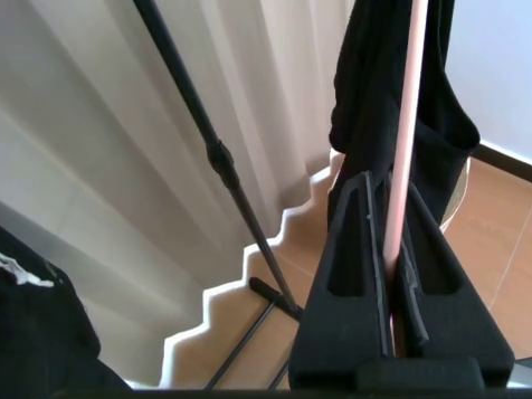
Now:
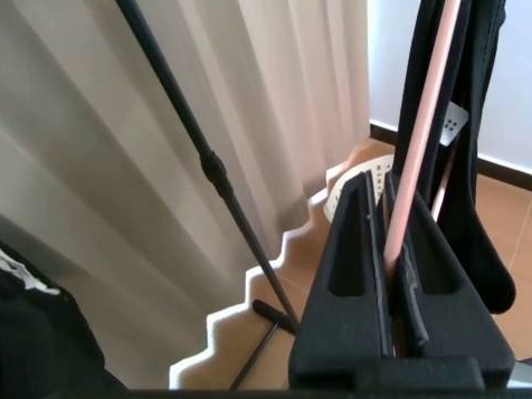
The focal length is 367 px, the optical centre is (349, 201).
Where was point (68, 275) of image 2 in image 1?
[63, 254]
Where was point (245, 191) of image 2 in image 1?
[248, 170]
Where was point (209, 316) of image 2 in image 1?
[206, 291]
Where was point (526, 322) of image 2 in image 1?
[524, 320]
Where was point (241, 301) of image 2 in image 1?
[239, 277]
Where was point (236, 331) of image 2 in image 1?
[232, 307]
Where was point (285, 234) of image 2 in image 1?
[285, 211]
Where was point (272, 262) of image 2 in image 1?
[270, 240]
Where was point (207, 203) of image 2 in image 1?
[208, 181]
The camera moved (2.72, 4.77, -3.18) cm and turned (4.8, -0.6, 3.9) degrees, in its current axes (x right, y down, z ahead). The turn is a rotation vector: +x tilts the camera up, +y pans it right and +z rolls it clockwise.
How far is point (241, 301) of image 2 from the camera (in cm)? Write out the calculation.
Same point in image 1: (239, 277)
Lens distortion: small
Without the rotation = (239, 277) rotated by (-4.8, 0.6, -3.9) degrees = (247, 317)
Shift in y = 317 − 301 = 16 px
Pixels from centre = 317 − 201 = 116 px
Depth = (focal length × move down − pixels from centre × move ahead) ÷ shift = (367 × 4.77 − 116 × (-3.18)) ÷ 16 = (1750.59 − (-368.88)) ÷ 16 = 2119.47 ÷ 16 = 132.5 cm
